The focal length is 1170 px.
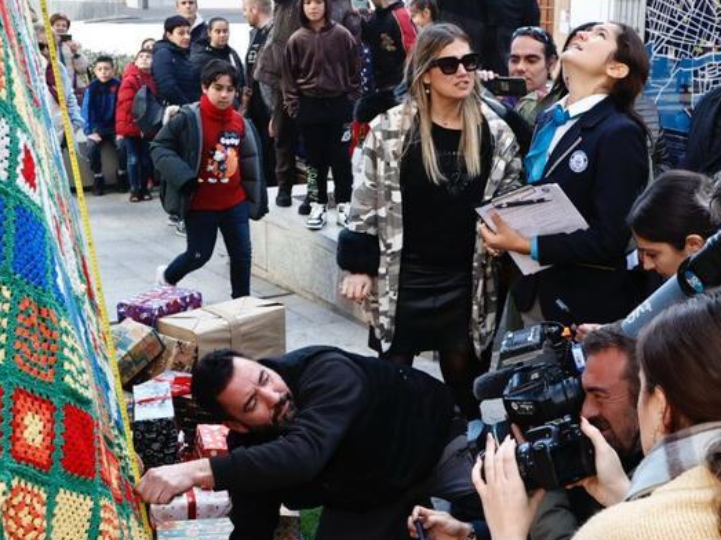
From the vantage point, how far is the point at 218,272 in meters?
7.94

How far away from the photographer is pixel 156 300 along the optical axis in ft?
17.2

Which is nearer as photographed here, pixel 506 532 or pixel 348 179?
pixel 506 532

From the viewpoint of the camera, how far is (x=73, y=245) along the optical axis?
129 inches

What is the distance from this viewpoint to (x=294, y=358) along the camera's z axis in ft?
11.5

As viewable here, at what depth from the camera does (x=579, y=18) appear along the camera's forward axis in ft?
58.0

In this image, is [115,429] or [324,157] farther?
[324,157]

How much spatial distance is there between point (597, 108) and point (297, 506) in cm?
172

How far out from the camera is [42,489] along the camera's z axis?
2.56 metres

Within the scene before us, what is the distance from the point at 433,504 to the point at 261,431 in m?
1.01

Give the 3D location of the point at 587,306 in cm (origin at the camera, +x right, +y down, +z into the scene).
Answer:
(80, 13, 408)

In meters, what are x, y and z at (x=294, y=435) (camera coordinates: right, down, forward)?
(-0.18, 0.46, 3.24)

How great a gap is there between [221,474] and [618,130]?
6.15ft

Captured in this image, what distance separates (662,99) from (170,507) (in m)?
6.37

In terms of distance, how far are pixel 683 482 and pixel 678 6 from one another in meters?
8.46

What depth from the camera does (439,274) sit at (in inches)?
178

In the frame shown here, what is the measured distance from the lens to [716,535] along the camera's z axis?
61.2 inches

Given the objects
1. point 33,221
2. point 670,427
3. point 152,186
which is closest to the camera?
point 670,427

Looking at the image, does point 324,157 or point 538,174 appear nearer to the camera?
point 538,174

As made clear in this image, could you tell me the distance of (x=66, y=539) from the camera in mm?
2632

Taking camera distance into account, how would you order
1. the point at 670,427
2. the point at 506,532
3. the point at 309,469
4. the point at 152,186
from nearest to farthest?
the point at 670,427 → the point at 506,532 → the point at 309,469 → the point at 152,186

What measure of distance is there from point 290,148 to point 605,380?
17.4 feet

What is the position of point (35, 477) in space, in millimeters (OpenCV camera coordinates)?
(-691, 441, 2536)
